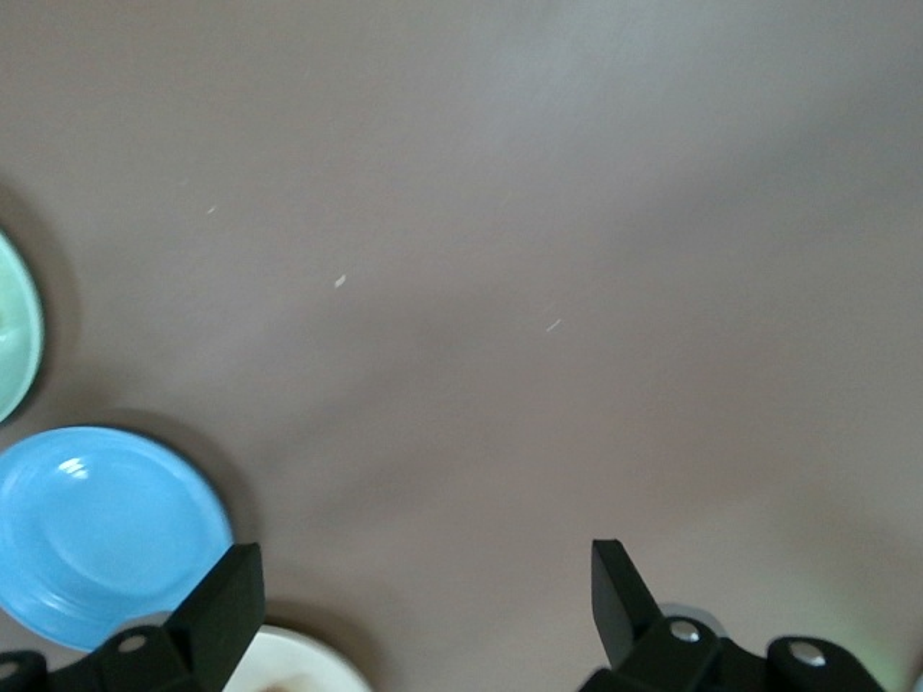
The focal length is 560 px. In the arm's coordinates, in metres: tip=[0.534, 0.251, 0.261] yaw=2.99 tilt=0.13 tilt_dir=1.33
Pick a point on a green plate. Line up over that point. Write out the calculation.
Green plate: pixel (13, 325)
Spot straight below the gripper: (451, 341)
Offset right in the picture ≈ -0.315 m
Offset up in the picture ≈ 0.020 m
Picture right, in the arm's axes = (cos(yaw), sin(yaw)) = (cos(2.99), sin(2.99)) = (-0.989, 0.151)
Picture up, in the arm's axes = (-sin(yaw), cos(yaw)) = (-0.151, -0.989)
Move = offset right · picture right + offset up · picture up = -0.315 · (-0.989, 0.151) + 0.020 · (-0.151, -0.989) = (0.309, -0.067) m
Goal = tip + move = (0.534, 0.251) + (0.309, -0.067) = (0.843, 0.184) m
Distance to move = √(0.309² + (-0.067)²) = 0.316 m
Lined up already (within 0.02 m)? 0.316 ≥ 0.02, so no
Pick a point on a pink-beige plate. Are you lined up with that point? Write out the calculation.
Pink-beige plate: pixel (294, 666)
Spot straight below the gripper: (451, 341)
Offset right in the picture ≈ -0.138 m
Offset up in the picture ≈ -0.283 m
Picture right, in the arm's axes = (cos(yaw), sin(yaw)) = (cos(2.99), sin(2.99)) = (-0.989, 0.151)
Picture up, in the arm's axes = (-sin(yaw), cos(yaw)) = (-0.151, -0.989)
Move = offset right · picture right + offset up · picture up = -0.138 · (-0.989, 0.151) + (-0.283) · (-0.151, -0.989) = (0.179, 0.259) m
Goal = tip + move = (0.534, 0.251) + (0.179, 0.259) = (0.713, 0.510) m
Distance to move = √(0.179² + 0.259²) = 0.315 m
Lined up (within 0.02 m)? 0.315 ≥ 0.02, so no
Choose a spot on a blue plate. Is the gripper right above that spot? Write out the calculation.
Blue plate: pixel (101, 526)
Spot straight below the gripper: (451, 341)
Offset right in the picture ≈ -0.281 m
Offset up in the picture ≈ -0.146 m
Picture right, in the arm's axes = (cos(yaw), sin(yaw)) = (cos(2.99), sin(2.99)) = (-0.989, 0.151)
Picture up, in the arm's axes = (-sin(yaw), cos(yaw)) = (-0.151, -0.989)
Move = offset right · picture right + offset up · picture up = -0.281 · (-0.989, 0.151) + (-0.146) · (-0.151, -0.989) = (0.300, 0.102) m
Goal = tip + move = (0.534, 0.251) + (0.300, 0.102) = (0.834, 0.353) m
Distance to move = √(0.300² + 0.102²) = 0.317 m
Lined up (within 0.02 m)? 0.317 ≥ 0.02, so no
